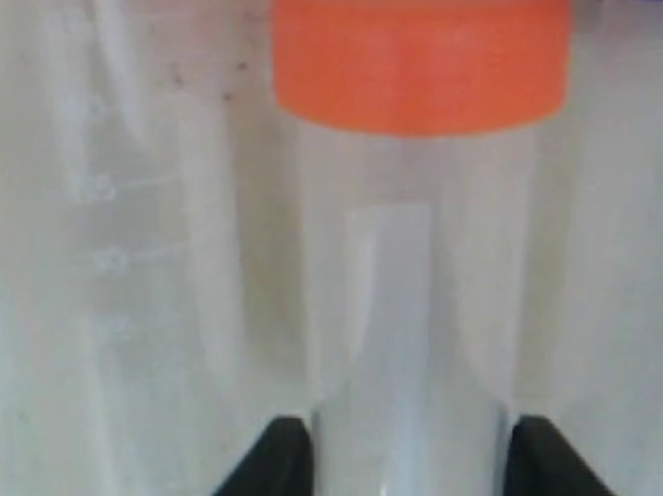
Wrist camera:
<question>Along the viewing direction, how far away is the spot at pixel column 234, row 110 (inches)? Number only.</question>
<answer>5.1</answer>
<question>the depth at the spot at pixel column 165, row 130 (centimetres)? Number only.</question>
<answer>13.1</answer>
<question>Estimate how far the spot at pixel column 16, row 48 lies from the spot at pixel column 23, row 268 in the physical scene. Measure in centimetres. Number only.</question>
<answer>3.2</answer>
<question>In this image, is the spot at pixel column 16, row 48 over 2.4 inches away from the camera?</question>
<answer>Yes</answer>
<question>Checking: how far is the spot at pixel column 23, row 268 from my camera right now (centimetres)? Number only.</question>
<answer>13.5</answer>
